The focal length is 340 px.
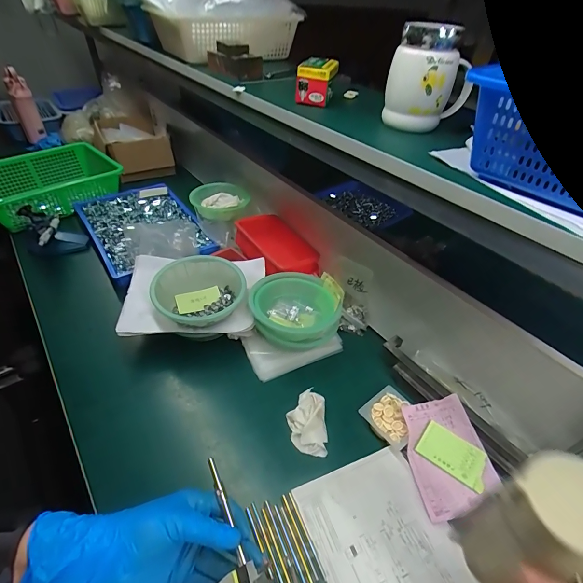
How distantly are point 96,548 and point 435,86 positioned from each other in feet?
1.997

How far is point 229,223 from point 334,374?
51.0 centimetres

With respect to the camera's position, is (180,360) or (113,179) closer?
(180,360)

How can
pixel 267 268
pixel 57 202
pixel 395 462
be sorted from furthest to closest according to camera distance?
pixel 57 202 → pixel 267 268 → pixel 395 462

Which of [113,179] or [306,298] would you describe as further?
[113,179]

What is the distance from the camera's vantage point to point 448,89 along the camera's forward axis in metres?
0.459

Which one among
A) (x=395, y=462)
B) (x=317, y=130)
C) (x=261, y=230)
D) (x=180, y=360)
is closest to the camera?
(x=317, y=130)

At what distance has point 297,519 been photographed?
0.511 m

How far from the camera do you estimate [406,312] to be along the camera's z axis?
0.872 metres

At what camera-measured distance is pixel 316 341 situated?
0.691 m

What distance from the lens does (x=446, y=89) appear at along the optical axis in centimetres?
45.6

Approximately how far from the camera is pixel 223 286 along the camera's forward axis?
2.531ft

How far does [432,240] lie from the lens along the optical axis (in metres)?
0.941

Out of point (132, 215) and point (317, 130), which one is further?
point (132, 215)

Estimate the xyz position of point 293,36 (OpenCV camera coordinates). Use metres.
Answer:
(0.004, -0.630, 0.835)

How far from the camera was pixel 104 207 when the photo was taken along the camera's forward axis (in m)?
1.063

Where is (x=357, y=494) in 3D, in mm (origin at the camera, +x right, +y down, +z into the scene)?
(106, 326, 544)

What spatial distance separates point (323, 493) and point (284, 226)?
644 mm

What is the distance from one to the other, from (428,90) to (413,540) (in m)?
0.638

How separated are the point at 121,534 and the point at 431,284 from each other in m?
0.768

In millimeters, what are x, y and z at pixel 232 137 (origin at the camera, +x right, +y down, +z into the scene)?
(-211, -554, 1220)

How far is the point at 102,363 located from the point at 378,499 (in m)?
0.597

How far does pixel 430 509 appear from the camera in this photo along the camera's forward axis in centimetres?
53.0
